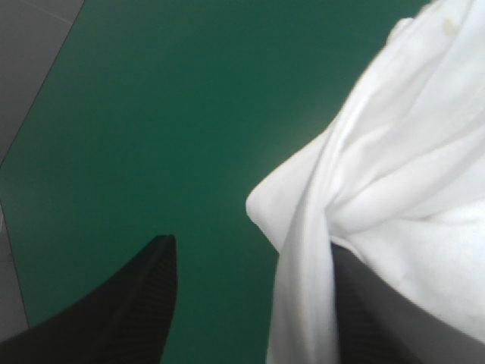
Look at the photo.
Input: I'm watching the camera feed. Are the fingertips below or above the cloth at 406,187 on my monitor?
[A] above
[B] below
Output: [B] below
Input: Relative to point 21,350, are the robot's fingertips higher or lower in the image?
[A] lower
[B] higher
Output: [B] higher
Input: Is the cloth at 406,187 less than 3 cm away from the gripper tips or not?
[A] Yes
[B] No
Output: [B] No
